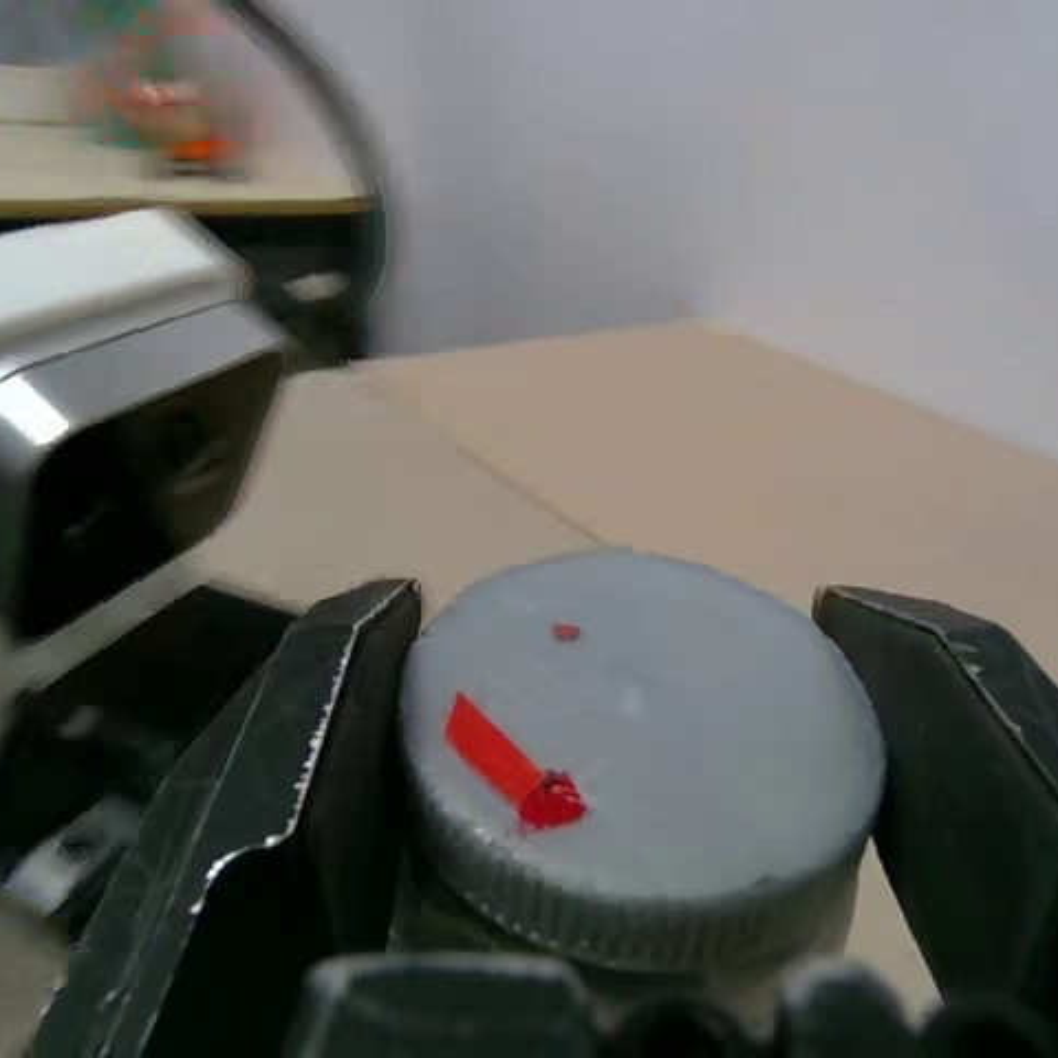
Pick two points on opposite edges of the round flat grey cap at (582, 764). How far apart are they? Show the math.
Real span ≈ 4.2 cm
Opposite edges: (399, 722), (869, 832)
Span in the image = √((869 - 399)² + (832 - 722)²) = 483 px
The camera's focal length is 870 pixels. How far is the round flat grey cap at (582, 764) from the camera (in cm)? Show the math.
Distance = focal length · real span / span in the image = 870 · 4.2 / 483 = 7.6 cm
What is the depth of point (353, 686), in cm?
7.3
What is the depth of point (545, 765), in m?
0.075
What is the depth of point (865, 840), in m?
0.075
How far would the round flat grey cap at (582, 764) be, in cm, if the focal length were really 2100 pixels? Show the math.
Distance = focal length · real span / span in the image = 2100 · 4.2 / 483 = 18.3 cm
